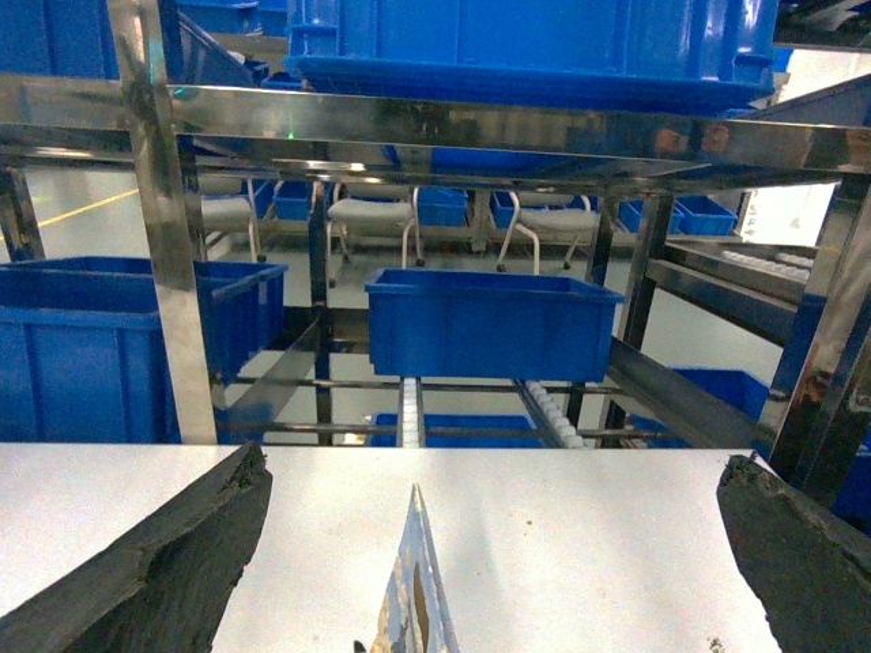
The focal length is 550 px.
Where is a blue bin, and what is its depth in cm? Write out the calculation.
Position in the image: (440, 323)
Edges: (369, 321), (611, 329)
Apparent size = sqrt((611 - 369)^2 + (329 - 321)^2) = 242 px
Physical size: about 44.7 cm
Distance = focal length * physical size / apparent size = 550 * 44.7 / 242 = 101.6 cm
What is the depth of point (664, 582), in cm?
44.4
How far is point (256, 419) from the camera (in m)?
0.774
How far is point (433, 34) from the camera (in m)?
0.426
